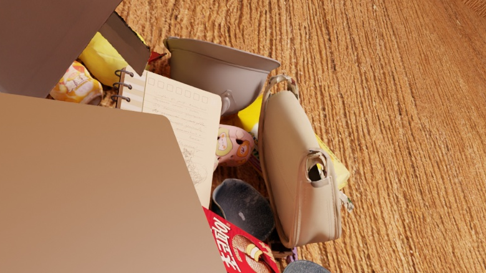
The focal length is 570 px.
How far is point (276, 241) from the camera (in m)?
0.90
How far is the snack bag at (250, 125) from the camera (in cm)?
103.1
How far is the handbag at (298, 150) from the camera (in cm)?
86.5
